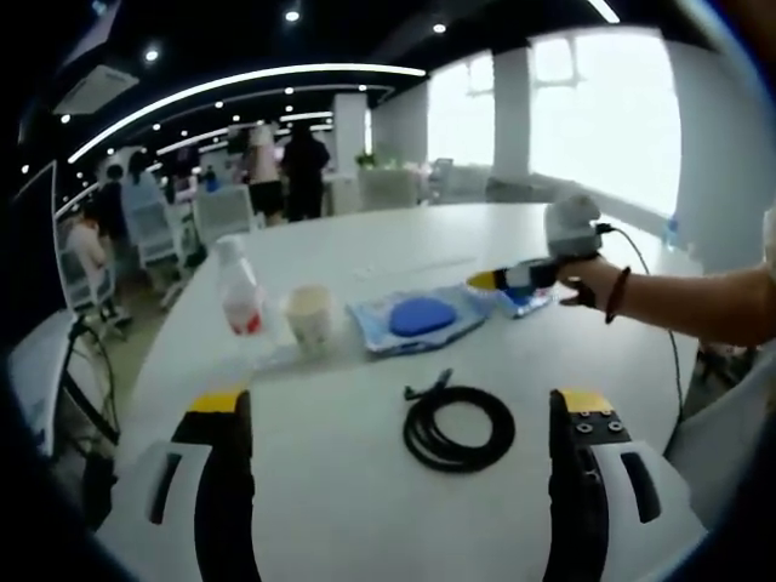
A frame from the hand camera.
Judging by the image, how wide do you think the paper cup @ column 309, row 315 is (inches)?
Around 2.0 inches.
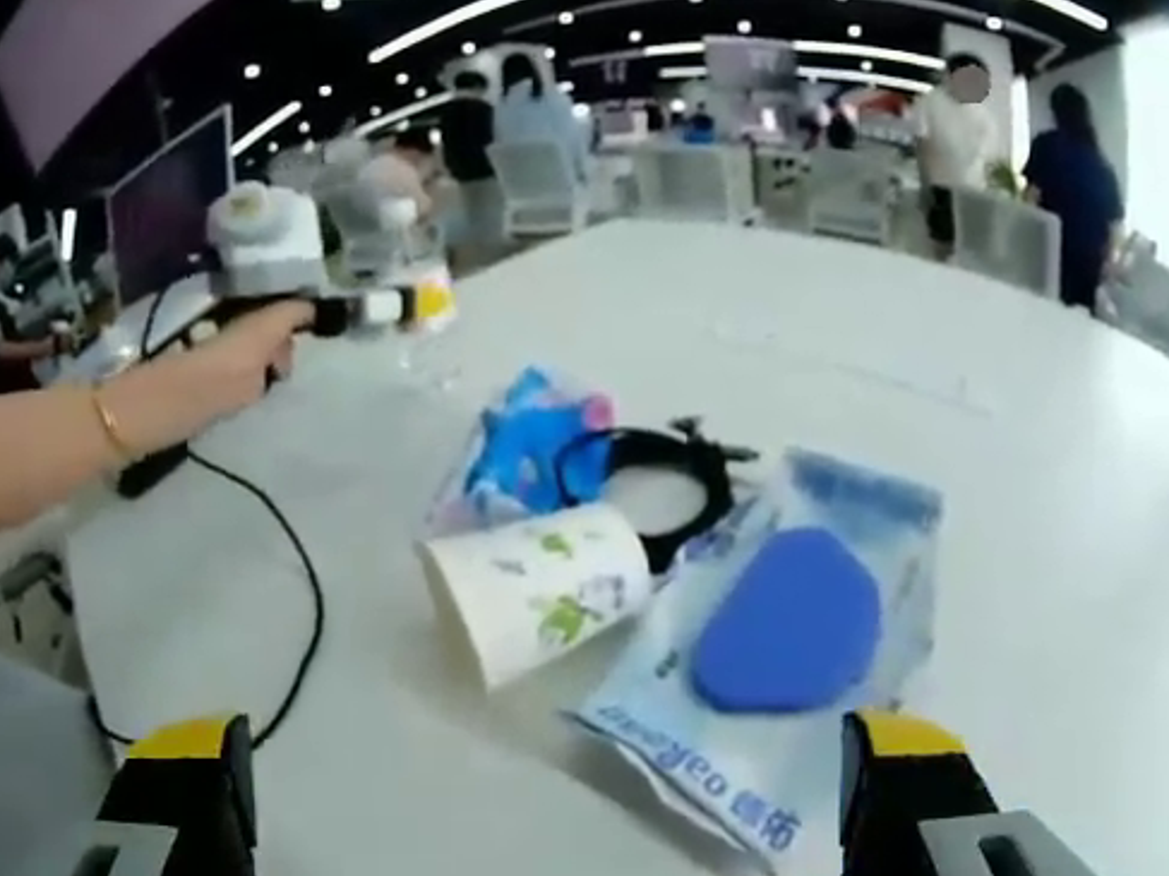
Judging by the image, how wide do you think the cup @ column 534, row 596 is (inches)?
Around 2.2 inches.
